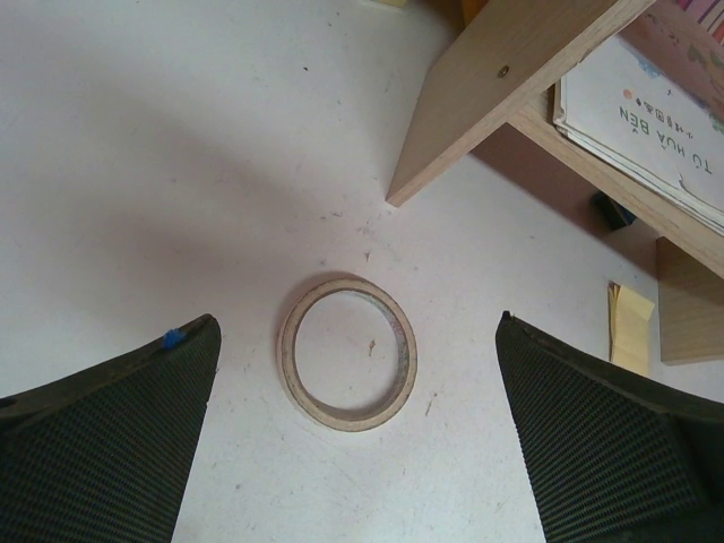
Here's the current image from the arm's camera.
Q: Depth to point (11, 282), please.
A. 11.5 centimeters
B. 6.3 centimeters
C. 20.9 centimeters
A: C
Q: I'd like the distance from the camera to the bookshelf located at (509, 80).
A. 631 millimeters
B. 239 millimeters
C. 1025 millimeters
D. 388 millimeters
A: B
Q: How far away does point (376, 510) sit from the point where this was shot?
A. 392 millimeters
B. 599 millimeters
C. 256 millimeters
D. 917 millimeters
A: C
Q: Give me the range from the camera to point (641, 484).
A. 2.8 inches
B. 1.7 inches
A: A
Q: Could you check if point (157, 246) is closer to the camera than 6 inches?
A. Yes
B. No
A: B
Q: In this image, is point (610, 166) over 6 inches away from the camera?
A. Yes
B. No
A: A
